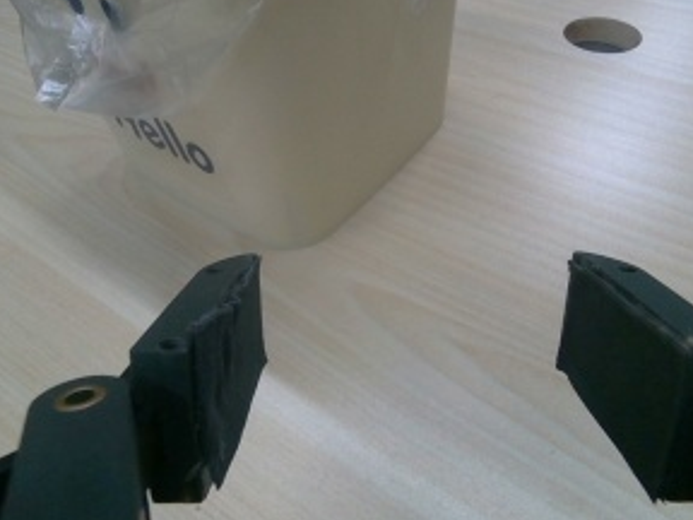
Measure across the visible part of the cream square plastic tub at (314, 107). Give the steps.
Physical size: about 18.2 cm
Edges: (44, 104), (443, 104)
Size in the image = 443 - 44 = 399 px
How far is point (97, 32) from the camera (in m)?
0.180
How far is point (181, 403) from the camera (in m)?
0.068
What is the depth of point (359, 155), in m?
0.232
